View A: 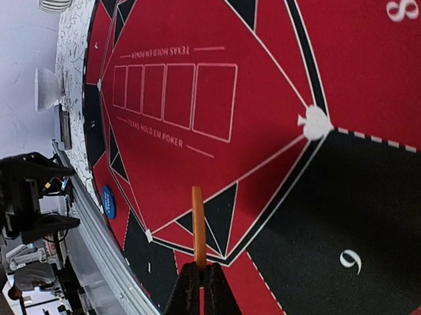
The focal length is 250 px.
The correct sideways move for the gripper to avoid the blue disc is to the right.
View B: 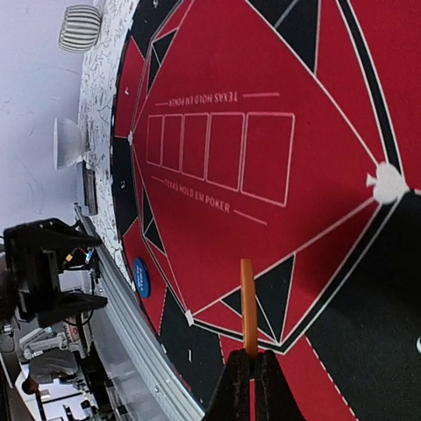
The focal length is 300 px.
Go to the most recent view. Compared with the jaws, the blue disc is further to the left in the image.
